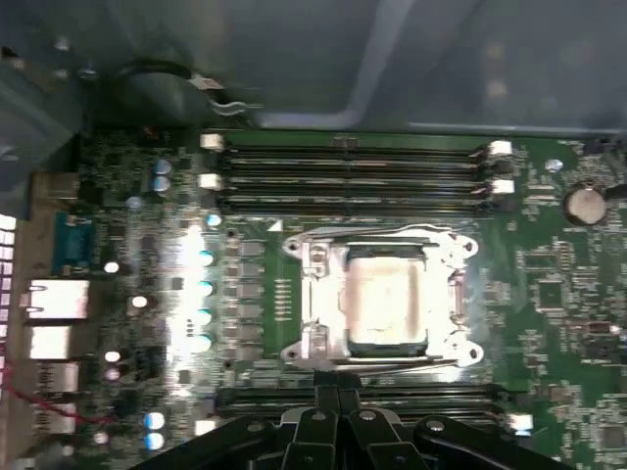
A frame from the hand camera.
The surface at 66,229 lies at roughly 0.19 meters from the camera.
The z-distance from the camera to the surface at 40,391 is 0.18 meters.
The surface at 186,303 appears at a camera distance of 0.20 meters.
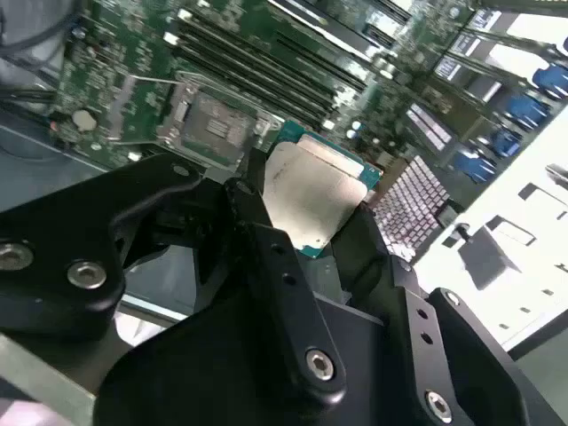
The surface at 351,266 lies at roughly 0.14 meters from the camera.
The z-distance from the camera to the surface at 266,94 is 0.32 meters.
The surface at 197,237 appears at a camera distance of 0.11 meters.
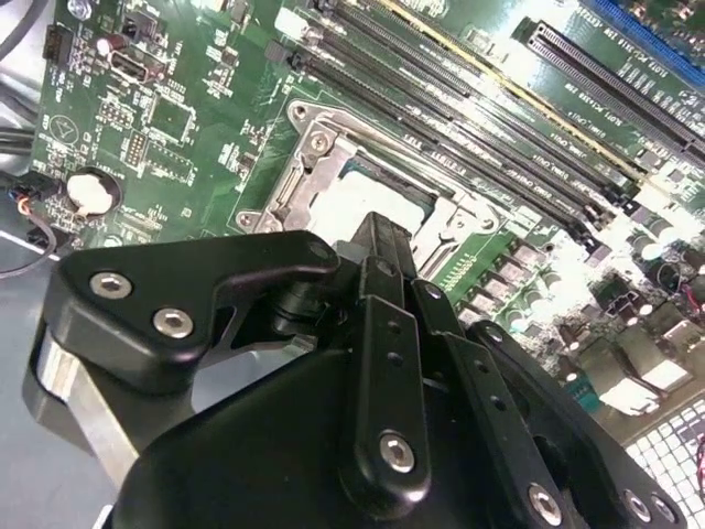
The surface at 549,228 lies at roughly 0.20 meters from the camera.
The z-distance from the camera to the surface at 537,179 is 0.18 meters.
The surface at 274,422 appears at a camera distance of 0.07 meters.
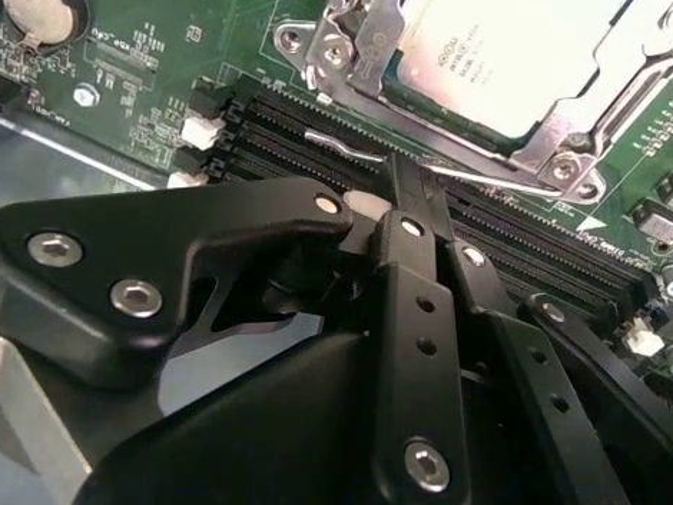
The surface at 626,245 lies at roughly 0.17 meters from the camera.
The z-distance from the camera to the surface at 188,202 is 0.10 meters.
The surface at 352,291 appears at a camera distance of 0.12 meters.
